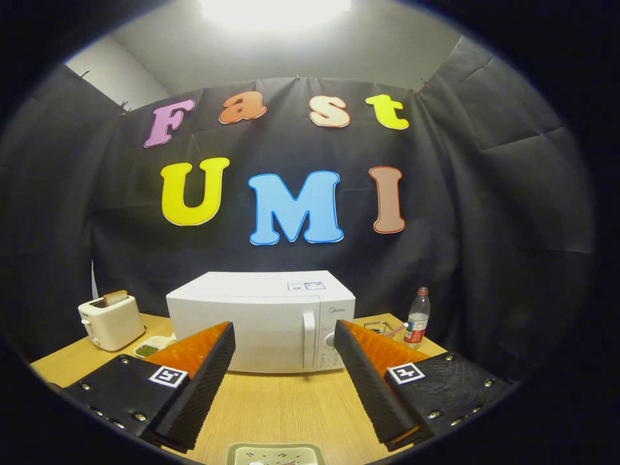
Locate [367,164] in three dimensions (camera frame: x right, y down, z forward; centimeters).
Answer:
(23.3, -30.8, 77.8)

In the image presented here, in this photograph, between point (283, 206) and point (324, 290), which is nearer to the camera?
point (324, 290)

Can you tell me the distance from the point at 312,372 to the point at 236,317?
23.9cm

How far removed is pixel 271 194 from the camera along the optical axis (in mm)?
746

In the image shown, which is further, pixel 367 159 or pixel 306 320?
pixel 367 159

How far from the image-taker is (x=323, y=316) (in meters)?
0.376

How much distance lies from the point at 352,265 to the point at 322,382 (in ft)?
1.562

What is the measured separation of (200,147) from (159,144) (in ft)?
0.806

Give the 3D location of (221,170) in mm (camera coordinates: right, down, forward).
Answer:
(-338, -285, 744)

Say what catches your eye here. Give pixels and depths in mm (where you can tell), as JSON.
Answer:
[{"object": "pale plate", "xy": [276, 453]}, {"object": "small dish", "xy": [150, 349], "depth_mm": 387}, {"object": "cream toaster", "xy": [112, 321]}, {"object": "wooden desk", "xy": [281, 407]}, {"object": "small container", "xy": [378, 328]}, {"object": "plastic bottle", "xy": [417, 318], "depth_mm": 443}]

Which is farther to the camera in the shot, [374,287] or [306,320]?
[374,287]

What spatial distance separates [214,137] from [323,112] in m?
0.490

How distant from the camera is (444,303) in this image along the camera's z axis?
69.9 centimetres

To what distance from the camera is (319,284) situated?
1.555 feet

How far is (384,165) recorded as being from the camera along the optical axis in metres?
0.782

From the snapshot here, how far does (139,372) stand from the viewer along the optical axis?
0.149 ft

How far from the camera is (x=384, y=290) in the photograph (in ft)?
2.423

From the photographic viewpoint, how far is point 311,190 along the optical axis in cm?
75.5
